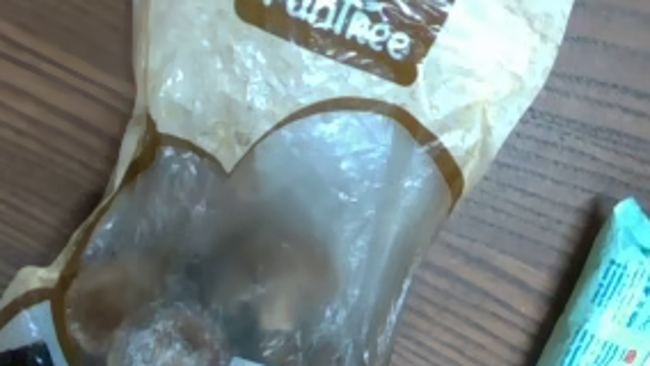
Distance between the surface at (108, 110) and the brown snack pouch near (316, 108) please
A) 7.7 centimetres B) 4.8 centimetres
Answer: A)
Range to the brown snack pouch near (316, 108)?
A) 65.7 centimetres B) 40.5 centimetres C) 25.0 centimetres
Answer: C)
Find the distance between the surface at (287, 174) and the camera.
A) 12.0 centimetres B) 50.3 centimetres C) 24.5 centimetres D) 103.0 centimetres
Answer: C)
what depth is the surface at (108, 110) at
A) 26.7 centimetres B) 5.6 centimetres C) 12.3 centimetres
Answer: A)
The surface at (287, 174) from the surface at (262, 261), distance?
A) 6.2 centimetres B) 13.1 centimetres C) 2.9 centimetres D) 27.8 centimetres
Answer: C)
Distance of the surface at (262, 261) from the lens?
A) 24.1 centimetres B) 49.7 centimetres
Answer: A)
